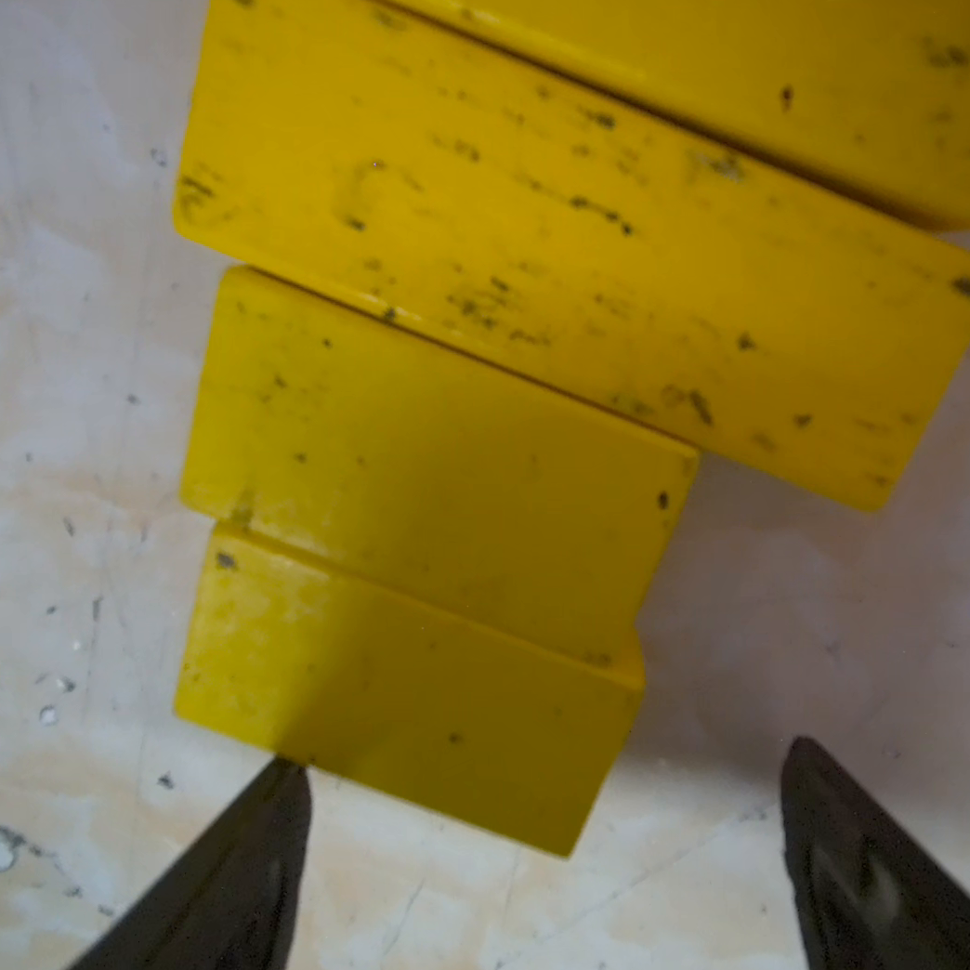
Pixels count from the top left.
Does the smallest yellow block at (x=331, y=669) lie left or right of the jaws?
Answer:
left
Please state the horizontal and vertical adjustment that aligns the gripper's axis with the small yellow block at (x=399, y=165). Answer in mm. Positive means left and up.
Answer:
16, 82
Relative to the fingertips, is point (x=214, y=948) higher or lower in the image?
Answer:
lower
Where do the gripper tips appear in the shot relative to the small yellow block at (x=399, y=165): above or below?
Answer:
below
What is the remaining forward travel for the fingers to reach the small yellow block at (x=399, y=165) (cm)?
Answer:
1.3
